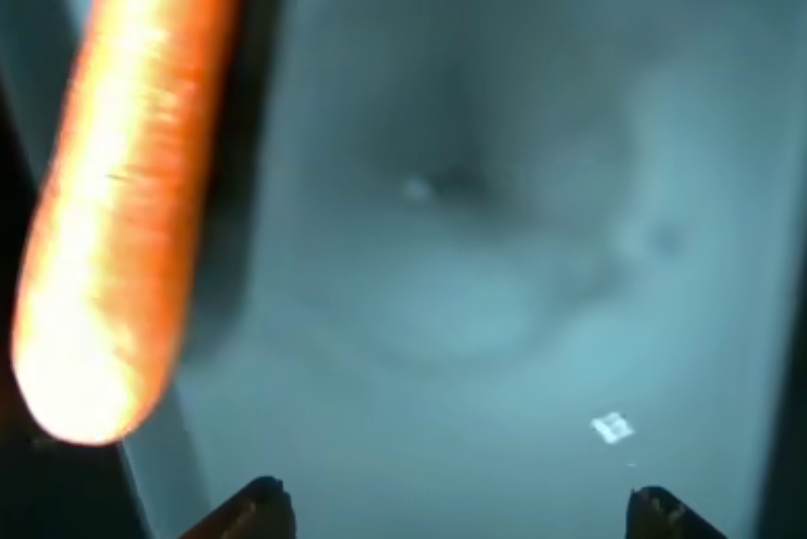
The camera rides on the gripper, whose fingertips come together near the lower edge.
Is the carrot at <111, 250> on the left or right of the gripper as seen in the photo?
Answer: left
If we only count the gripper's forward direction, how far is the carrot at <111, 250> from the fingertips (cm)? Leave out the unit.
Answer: 3.7
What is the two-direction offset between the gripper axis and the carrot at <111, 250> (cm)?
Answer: left by 6.1; up by 2.4
